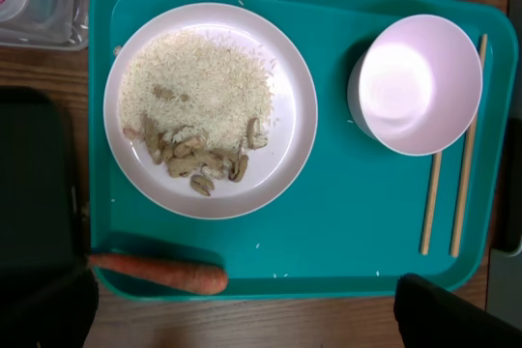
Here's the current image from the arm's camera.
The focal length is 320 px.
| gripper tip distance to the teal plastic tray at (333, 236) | 0.254 meters |
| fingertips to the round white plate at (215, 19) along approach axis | 0.228 meters |
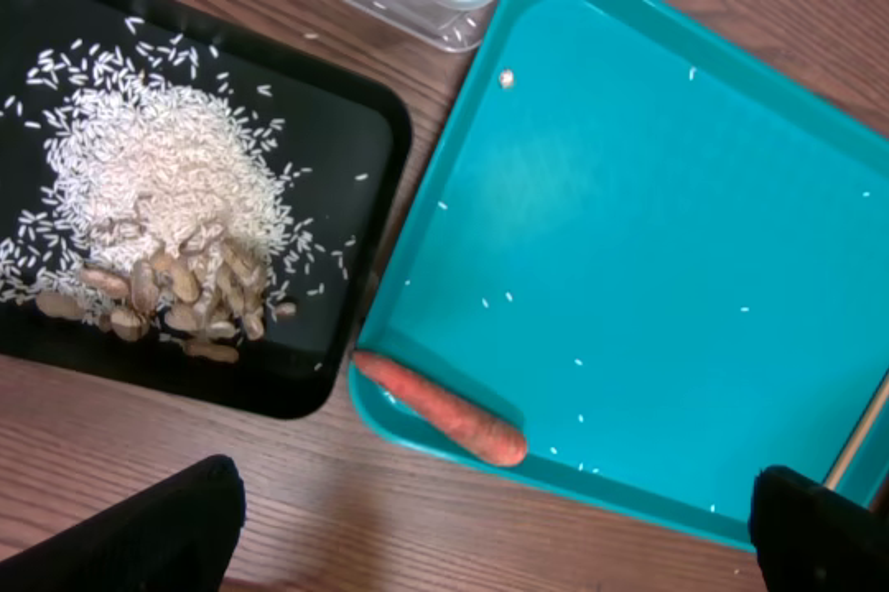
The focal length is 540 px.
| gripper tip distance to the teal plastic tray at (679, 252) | 0.288 meters |
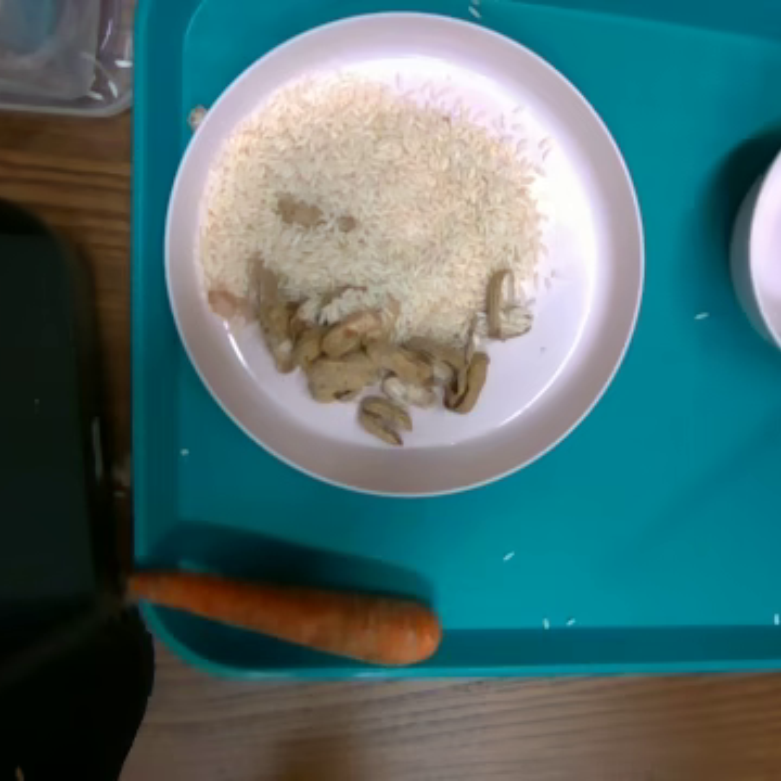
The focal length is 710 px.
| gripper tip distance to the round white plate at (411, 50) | 0.241 meters |
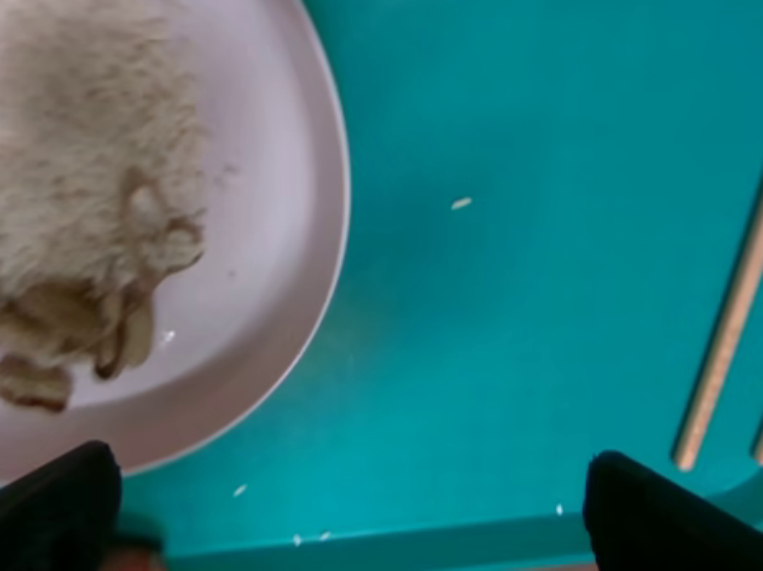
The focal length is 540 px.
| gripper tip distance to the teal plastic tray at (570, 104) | 0.125 meters |
